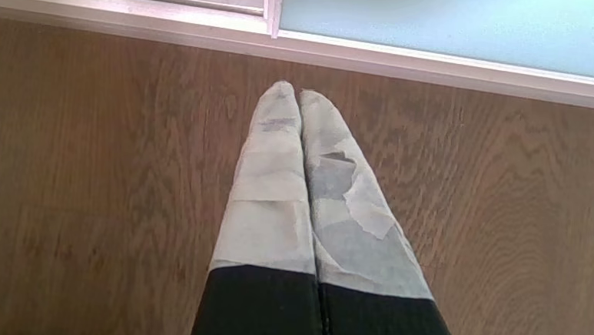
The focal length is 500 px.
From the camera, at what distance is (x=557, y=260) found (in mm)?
634

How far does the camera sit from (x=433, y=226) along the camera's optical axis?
2.032ft

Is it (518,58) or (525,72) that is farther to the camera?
(525,72)

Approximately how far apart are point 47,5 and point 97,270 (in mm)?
315

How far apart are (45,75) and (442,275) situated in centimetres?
53.9

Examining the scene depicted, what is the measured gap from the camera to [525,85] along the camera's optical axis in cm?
58.4

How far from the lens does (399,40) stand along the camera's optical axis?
19.24 inches

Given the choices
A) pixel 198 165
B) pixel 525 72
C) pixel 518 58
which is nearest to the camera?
pixel 518 58

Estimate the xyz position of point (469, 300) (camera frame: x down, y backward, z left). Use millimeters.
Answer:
(158, -624, -204)

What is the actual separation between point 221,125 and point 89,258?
22.4 cm

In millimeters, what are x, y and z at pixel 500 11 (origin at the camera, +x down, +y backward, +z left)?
(-119, -383, -154)

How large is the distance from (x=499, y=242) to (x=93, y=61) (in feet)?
1.77

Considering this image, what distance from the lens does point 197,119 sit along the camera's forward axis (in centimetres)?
59.0

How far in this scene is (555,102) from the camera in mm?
632

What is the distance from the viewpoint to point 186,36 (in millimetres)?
559

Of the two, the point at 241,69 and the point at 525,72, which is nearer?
the point at 525,72

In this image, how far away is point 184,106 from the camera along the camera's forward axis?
588 mm

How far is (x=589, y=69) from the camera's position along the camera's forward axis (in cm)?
50.5

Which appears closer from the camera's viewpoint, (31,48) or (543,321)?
(31,48)

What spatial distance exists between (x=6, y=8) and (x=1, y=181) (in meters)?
0.21

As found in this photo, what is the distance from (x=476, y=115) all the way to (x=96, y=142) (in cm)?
46.5

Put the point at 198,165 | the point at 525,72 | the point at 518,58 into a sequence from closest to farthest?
1. the point at 518,58
2. the point at 525,72
3. the point at 198,165

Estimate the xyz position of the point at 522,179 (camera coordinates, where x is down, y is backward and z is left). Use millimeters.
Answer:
(13, -629, -272)
